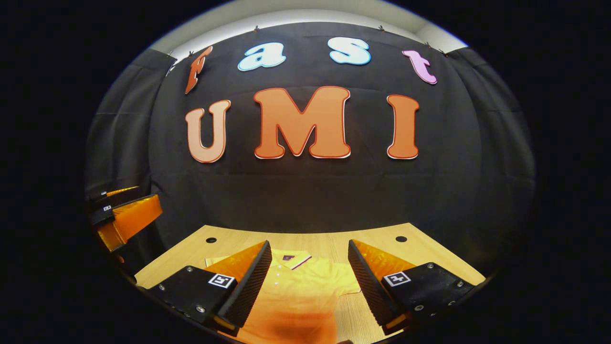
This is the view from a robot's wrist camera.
pixel column 311, row 264 depth estimate:
39.5 cm
pixel column 319, row 237–pixel column 360, row 142 distance:
45.6 cm
pixel column 319, row 237 distance from viewpoint:
59.7 cm
camera-nearest of pixel column 246, row 230 and pixel column 207, row 97:
pixel column 207, row 97
pixel column 360, row 142 distance from lens:
50.8 cm
camera-to-pixel column 230, row 81 distance:
45.4 cm
pixel column 221, row 174 camera distance:
56.9 cm
